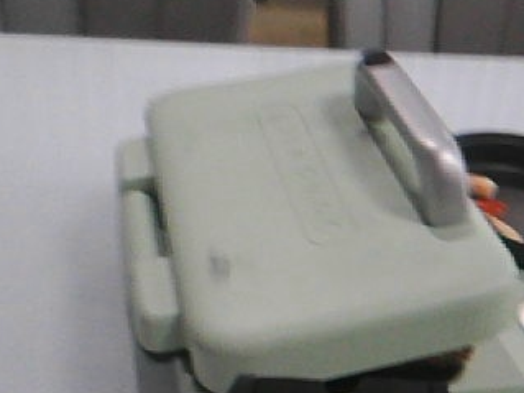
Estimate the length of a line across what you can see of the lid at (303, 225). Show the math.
Real span ~ 15.0 cm
Opposite edges: (171, 251), (465, 194)
Span in pixels = sqrt((465 - 171)**2 + (251 - 194)**2) = 299 px
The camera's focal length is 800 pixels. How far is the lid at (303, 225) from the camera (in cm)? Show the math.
Distance = focal length * real span / span in pixels = 800 * 15.0 / 299 = 40.1 cm
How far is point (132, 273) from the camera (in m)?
0.416
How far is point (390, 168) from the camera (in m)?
0.448
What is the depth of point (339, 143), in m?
0.472
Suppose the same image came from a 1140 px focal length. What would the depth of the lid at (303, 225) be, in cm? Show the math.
Distance = focal length * real span / span in pixels = 1140 * 15.0 / 299 = 57.2 cm
